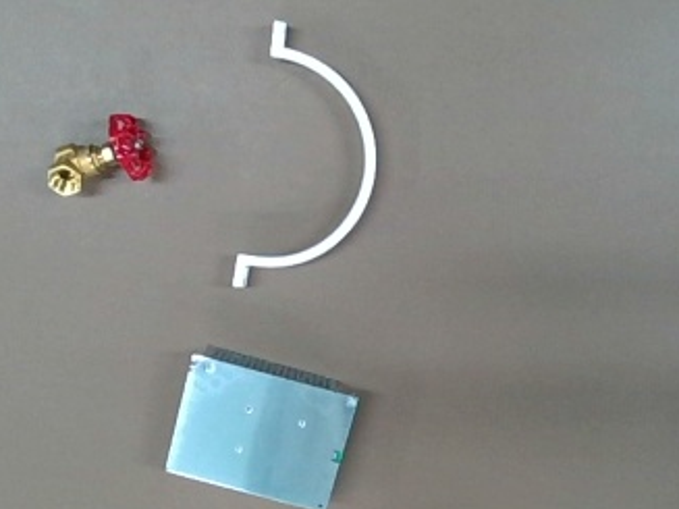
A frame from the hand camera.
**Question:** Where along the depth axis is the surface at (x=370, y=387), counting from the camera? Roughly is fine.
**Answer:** 0.64 metres

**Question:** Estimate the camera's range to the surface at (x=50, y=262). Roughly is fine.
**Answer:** 0.63 metres

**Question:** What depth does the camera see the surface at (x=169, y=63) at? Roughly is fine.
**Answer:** 0.61 metres

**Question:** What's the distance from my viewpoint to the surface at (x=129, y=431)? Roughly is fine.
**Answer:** 0.65 metres

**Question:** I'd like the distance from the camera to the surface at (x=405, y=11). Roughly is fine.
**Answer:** 0.61 metres

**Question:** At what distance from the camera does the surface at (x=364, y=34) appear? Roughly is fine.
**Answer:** 0.61 metres

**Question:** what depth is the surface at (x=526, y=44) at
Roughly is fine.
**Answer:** 0.61 metres

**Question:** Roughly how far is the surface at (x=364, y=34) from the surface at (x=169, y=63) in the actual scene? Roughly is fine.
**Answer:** 0.15 metres

